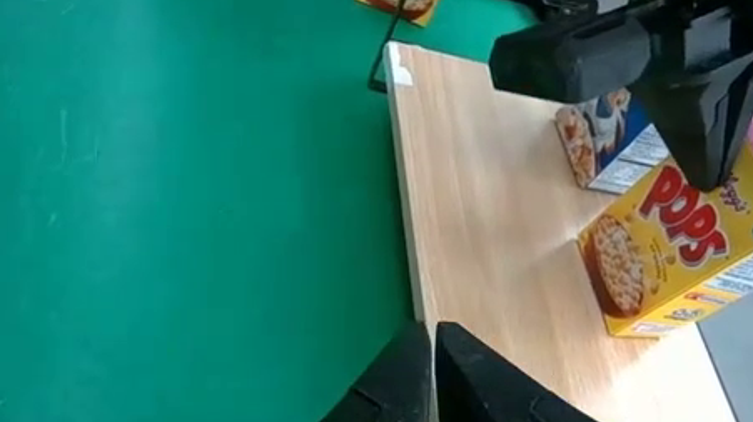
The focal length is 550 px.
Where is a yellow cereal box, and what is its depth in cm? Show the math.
Location: (685, 247)
Edge pixels: (668, 159), (741, 294)
Size in pixels = sqrt((741 - 668)^2 + (294 - 159)^2) = 153 px
Actual size ≈ 8.0 cm
Depth = focal length * actual size / size in pixels = 550 * 8.0 / 153 = 28.8 cm
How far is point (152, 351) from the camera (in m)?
0.270
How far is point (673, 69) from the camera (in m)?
0.213
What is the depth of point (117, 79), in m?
0.355
